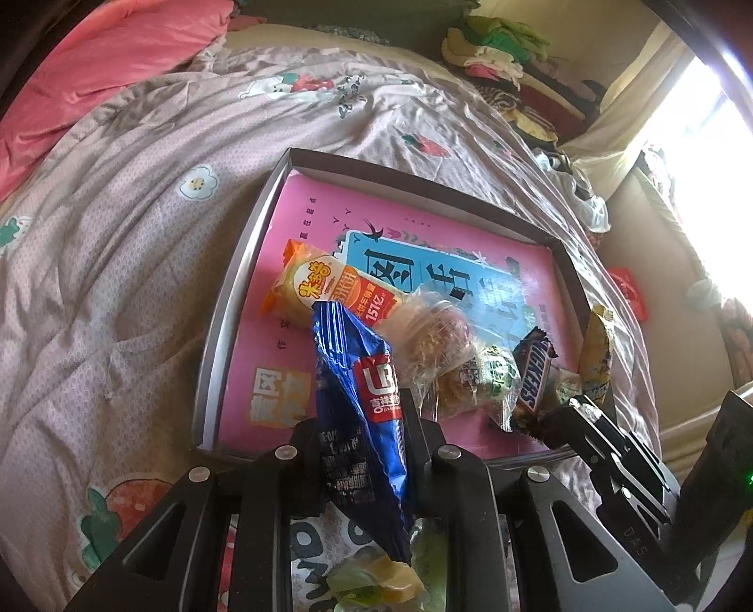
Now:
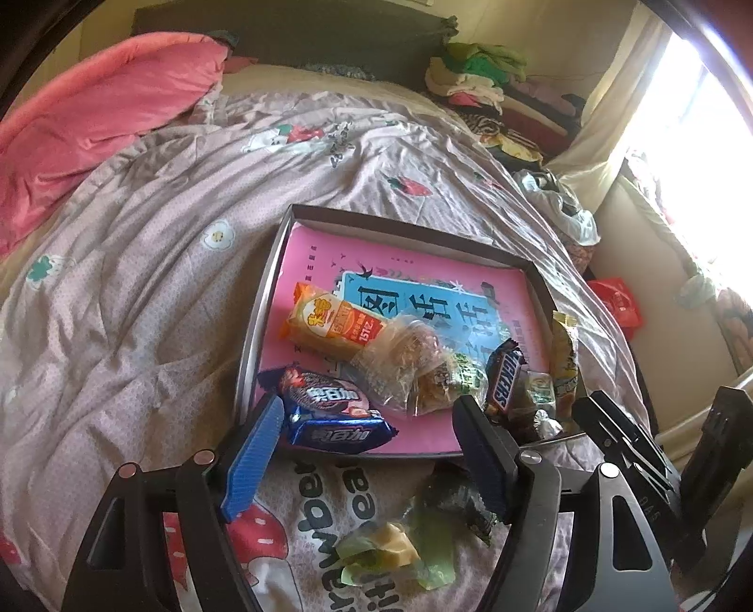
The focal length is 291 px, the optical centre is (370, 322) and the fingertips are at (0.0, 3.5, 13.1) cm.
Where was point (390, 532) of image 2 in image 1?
[393, 565]
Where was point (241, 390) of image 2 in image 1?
[207, 378]
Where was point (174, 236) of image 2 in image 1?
[148, 184]
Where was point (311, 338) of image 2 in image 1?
[303, 313]
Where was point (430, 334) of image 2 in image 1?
[460, 320]
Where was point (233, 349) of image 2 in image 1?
[202, 322]
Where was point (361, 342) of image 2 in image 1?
[367, 322]
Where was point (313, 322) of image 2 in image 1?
[306, 292]
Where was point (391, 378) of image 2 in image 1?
[405, 378]
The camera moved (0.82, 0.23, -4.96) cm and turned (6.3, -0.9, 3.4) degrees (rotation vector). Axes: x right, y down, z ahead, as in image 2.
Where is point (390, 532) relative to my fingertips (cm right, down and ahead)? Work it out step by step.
In image 1: (393, 565)
Lens distortion: too large to triangulate
Depth by eye: about 14.1 cm
Right of the camera: about 1.2 cm
Down from the camera: about 12.6 cm
From the fingertips = (right, down, depth) - fingertips = (1.2, 12.6, 14.1) - (0.0, 3.5, 13.1) = (1.2, 9.1, 1.0) cm
Would closing now pinch that exact spot? no
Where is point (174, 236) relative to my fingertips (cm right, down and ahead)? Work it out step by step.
In image 1: (148, 184)
Lens distortion: too large to triangulate
Depth by eye: about 22.3 cm
Right of the camera: about -18.7 cm
Down from the camera: about -8.2 cm
From the fingertips = (right, down, depth) - fingertips = (-18.7, -8.2, 22.3) - (0.0, 3.5, 13.1) = (-18.7, -11.7, 9.2) cm
Would closing now pinch that exact spot? no
